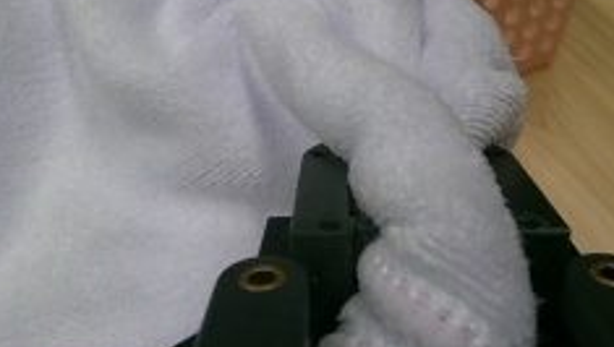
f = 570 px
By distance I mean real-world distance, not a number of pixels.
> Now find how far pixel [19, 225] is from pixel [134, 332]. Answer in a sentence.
The segment joining pixel [134, 332] and pixel [19, 225] has a length of 4.7 cm.
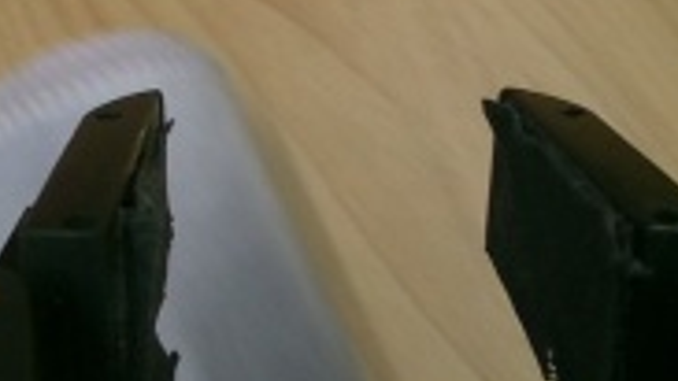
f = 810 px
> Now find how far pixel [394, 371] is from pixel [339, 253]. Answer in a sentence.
The segment joining pixel [339, 253] and pixel [394, 371] has a length of 2.4 cm.
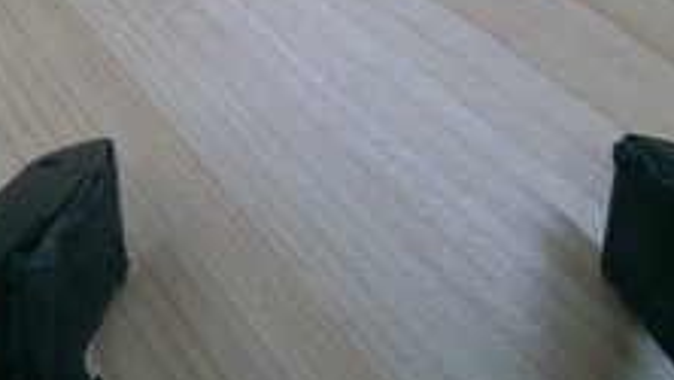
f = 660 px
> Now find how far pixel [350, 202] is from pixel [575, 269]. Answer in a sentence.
The segment joining pixel [575, 269] and pixel [350, 202] has a length of 3.8 cm.
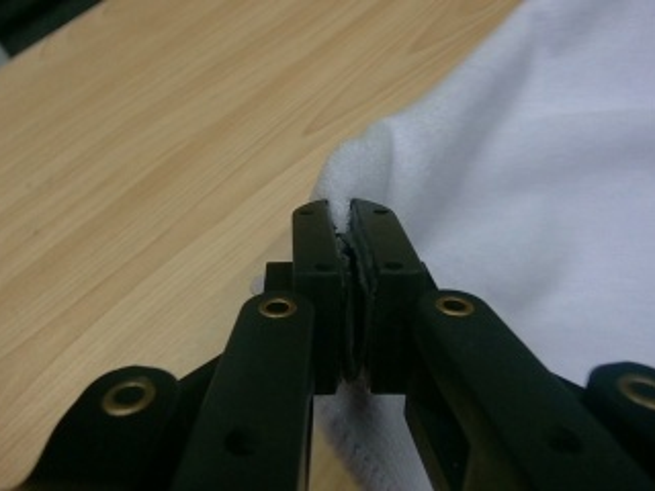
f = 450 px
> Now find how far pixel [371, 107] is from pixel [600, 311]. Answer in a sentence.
The segment joining pixel [600, 311] and pixel [371, 107] has a length of 13.4 cm.
